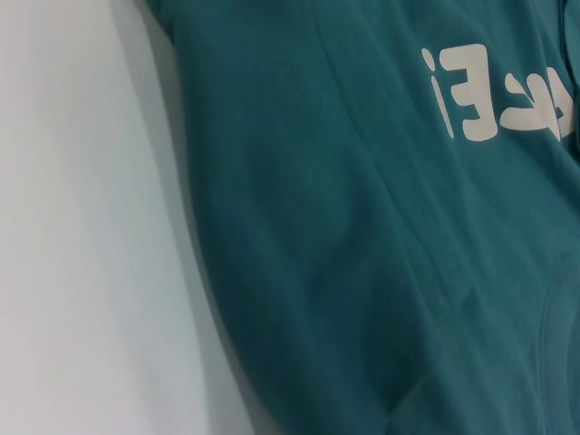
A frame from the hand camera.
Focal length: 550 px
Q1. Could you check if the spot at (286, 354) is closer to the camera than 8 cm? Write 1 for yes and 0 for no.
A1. 0

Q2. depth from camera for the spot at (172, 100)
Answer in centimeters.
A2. 19.7 cm

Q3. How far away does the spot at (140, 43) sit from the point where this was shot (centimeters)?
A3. 19.5 cm

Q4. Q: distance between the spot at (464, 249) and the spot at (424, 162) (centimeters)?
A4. 4.6 cm

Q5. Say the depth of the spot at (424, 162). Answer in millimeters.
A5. 266 mm

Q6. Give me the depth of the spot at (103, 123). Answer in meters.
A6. 0.179 m

